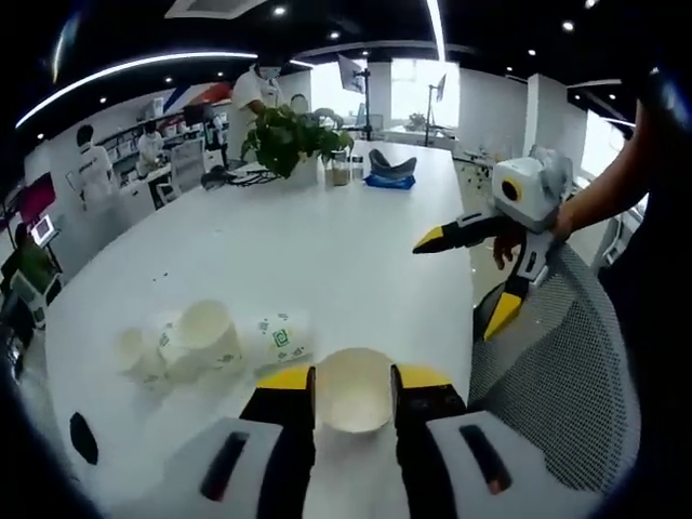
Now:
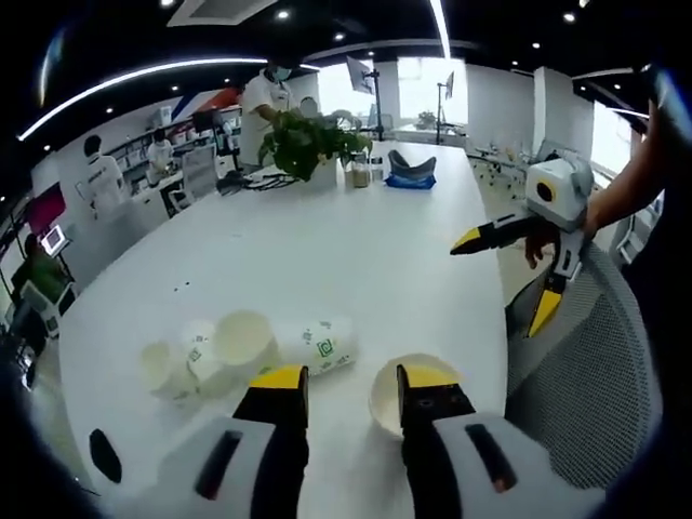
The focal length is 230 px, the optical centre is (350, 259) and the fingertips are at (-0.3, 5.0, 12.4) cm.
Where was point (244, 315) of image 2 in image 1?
[208, 303]
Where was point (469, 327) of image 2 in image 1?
[434, 326]
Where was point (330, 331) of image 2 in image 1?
[286, 322]
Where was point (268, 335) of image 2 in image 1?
[227, 322]
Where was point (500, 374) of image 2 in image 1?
[463, 375]
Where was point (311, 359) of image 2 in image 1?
[268, 349]
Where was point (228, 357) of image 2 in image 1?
[191, 342]
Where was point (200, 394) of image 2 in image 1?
[169, 378]
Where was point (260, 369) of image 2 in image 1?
[221, 355]
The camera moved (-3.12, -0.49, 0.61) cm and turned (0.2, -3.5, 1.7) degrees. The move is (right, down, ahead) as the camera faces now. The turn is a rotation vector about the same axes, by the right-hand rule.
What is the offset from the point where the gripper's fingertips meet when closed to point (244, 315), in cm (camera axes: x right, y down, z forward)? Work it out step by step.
In image 1: (208, 303)
Lens distortion: too large to triangulate
Depth ≈ 23.1 cm
Right of the camera ≈ -11.8 cm
Down from the camera ≈ 6.2 cm
Offset = (right, down, depth) − fingertips = (-11.8, 6.2, 23.1) − (-0.3, 5.0, 12.4) = (-11.5, 1.2, 10.7) cm
Between the fingers? no
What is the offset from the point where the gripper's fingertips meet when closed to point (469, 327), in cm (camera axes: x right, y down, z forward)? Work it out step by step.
In image 1: (434, 326)
Lens distortion: too large to triangulate
Depth ≈ 28.9 cm
Right of the camera ≈ 17.2 cm
Down from the camera ≈ 9.8 cm
Offset = (right, down, depth) − fingertips = (17.2, 9.8, 28.9) − (-0.3, 5.0, 12.4) = (17.5, 4.8, 16.5) cm
Between the fingers? no
